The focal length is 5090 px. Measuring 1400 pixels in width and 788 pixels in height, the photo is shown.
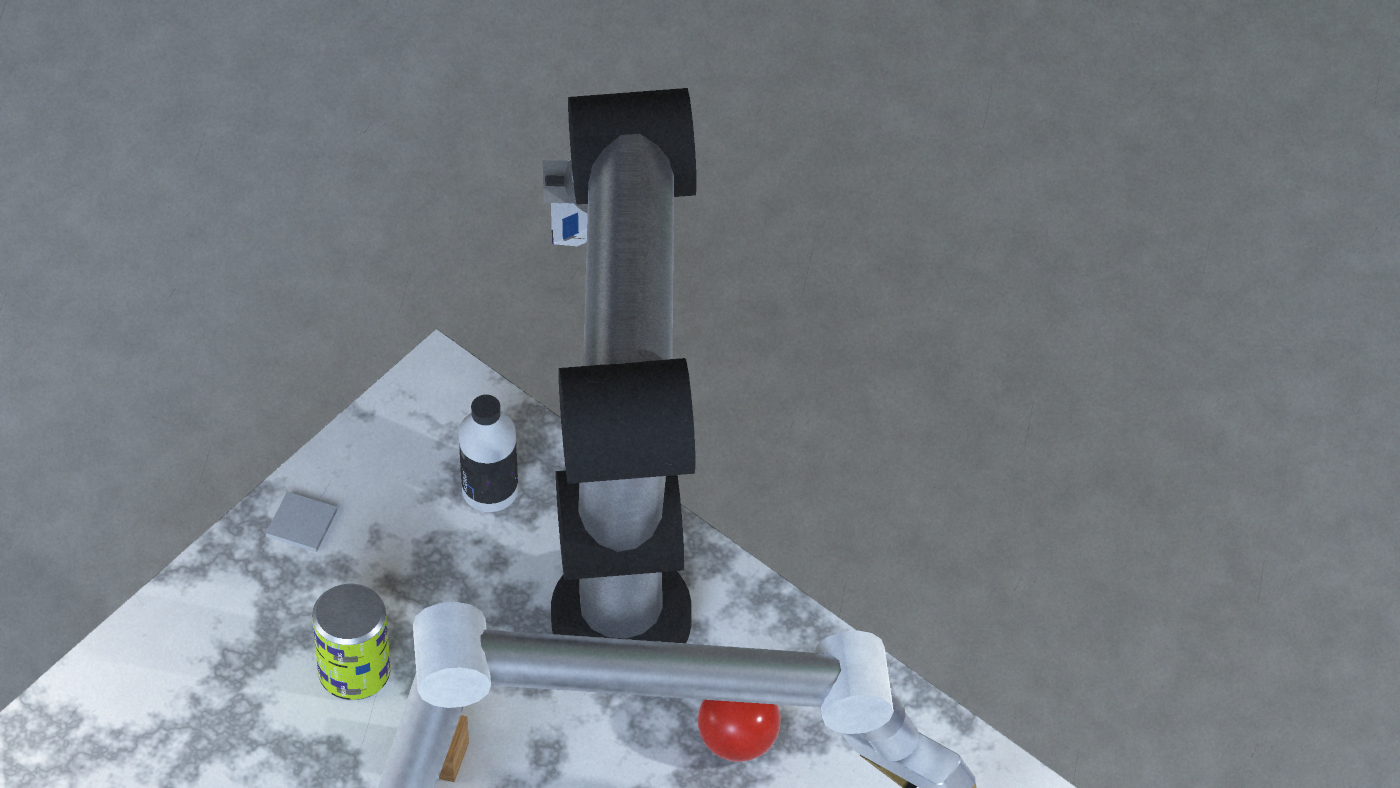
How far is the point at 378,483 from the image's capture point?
5341 mm

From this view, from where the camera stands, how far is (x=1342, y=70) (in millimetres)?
6596

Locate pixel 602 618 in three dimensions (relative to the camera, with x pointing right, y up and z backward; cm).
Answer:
(-9.9, -22.8, -516.2)

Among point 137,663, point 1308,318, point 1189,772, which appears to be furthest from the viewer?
point 1308,318

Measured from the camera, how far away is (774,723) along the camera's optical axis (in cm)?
510.0

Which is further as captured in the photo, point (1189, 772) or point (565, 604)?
point (1189, 772)

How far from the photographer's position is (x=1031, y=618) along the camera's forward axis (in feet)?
19.973

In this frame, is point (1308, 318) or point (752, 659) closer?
point (752, 659)

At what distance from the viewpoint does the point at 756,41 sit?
662.2 cm

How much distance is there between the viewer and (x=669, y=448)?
4727mm

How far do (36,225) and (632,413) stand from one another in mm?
1901

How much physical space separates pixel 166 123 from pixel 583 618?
156.5 cm

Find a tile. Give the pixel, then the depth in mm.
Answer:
[301,521], 5303 mm

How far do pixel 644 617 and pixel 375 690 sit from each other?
11.17 inches

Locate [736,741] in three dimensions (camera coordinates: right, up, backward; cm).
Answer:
(3.6, -34.7, -508.5)

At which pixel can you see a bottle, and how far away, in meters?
(488, 456), 5.239 meters

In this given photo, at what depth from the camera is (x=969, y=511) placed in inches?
243.32

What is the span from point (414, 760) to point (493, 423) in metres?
0.544

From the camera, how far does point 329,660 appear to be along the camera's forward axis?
5127mm
